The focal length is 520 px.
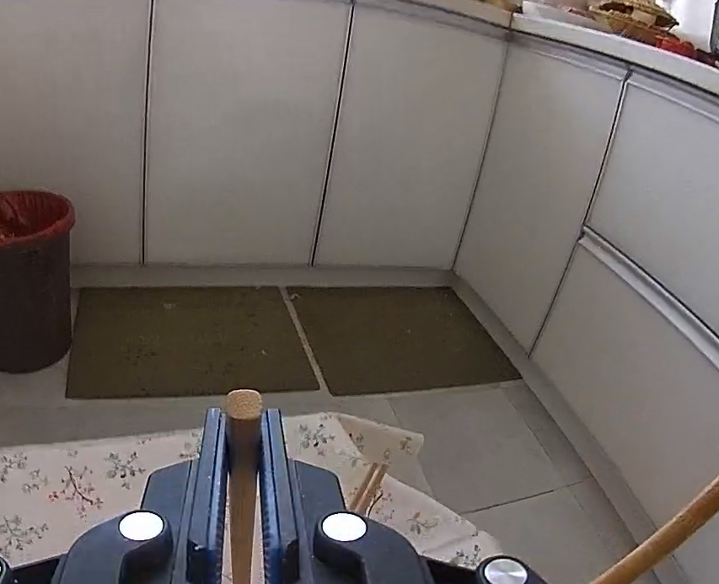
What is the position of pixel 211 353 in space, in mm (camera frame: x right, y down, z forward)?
(-300, 127, 1033)

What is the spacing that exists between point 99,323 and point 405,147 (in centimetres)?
79.4

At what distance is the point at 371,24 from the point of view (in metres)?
0.993

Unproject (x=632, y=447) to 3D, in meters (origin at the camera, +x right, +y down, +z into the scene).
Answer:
(0.516, 0.274, 0.833)

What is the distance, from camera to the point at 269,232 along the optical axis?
3.873 feet

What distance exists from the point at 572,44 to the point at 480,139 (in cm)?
36.2

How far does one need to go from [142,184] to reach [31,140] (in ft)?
0.850

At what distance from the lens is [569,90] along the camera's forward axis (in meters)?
0.964

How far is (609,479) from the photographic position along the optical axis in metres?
0.909

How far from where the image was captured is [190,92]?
94.1cm

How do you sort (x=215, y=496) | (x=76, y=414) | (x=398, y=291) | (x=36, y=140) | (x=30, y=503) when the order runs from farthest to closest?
(x=398, y=291) → (x=36, y=140) → (x=76, y=414) → (x=30, y=503) → (x=215, y=496)

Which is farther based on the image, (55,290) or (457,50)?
(457,50)

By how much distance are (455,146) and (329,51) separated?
0.389m

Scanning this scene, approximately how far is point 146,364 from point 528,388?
857mm

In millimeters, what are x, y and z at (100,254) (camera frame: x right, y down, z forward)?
(-575, -88, 1062)

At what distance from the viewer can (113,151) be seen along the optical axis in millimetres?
946

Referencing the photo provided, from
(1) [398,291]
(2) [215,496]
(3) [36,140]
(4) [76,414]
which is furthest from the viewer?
(1) [398,291]

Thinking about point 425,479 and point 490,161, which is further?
point 490,161

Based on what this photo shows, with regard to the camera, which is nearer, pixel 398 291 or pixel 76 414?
pixel 76 414

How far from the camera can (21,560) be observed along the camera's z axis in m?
0.331

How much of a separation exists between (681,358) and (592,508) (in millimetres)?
342

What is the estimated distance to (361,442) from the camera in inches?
24.11

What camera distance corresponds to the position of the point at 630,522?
2.736ft
